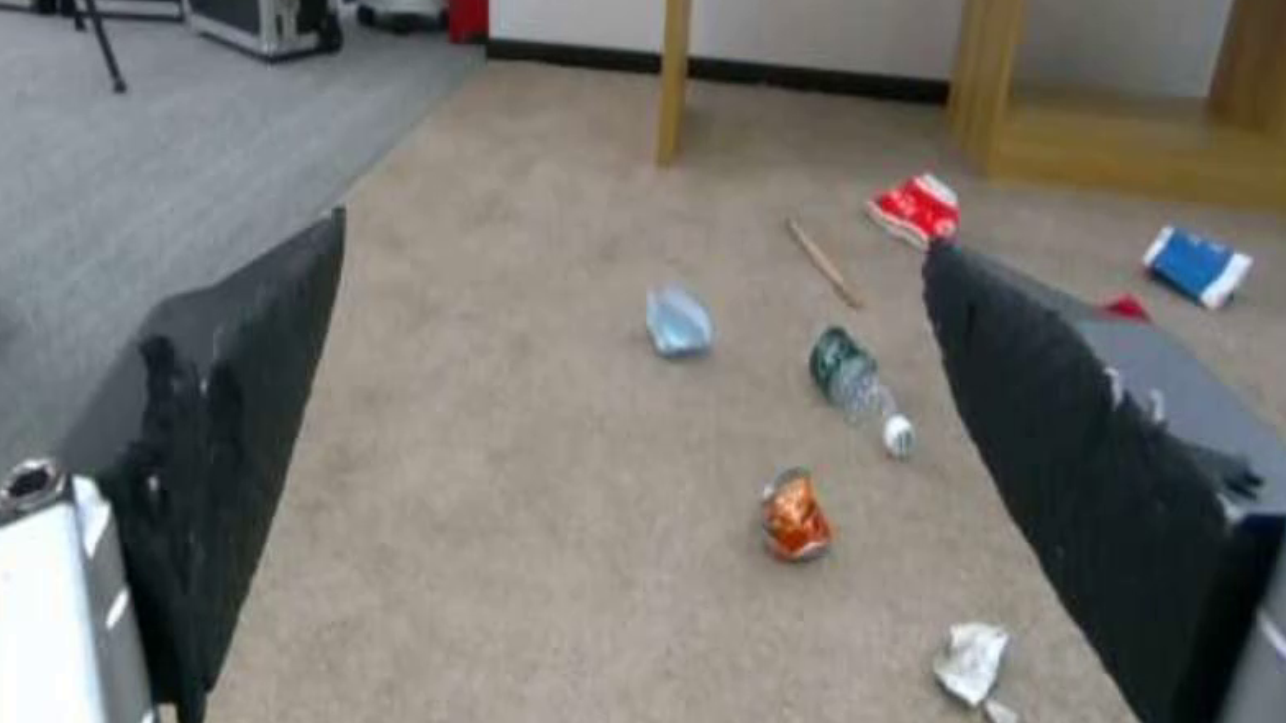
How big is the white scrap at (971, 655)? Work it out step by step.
Physical size ≈ 6.8 cm
Endpoints: (953, 693), (987, 624)
Apparent size = √((987 − 953)² + (693 − 624)²) = 77 px
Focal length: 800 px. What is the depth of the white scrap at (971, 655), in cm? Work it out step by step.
Distance = focal length × physical size ÷ apparent size = 800 × 6.8 ÷ 77 = 70.6 cm
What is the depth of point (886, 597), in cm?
76.6
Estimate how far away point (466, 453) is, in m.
0.919
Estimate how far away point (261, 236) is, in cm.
135.8
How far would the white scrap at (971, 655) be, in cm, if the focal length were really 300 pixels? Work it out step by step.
Distance = focal length × physical size ÷ apparent size = 300 × 6.8 ÷ 77 = 26.5 cm
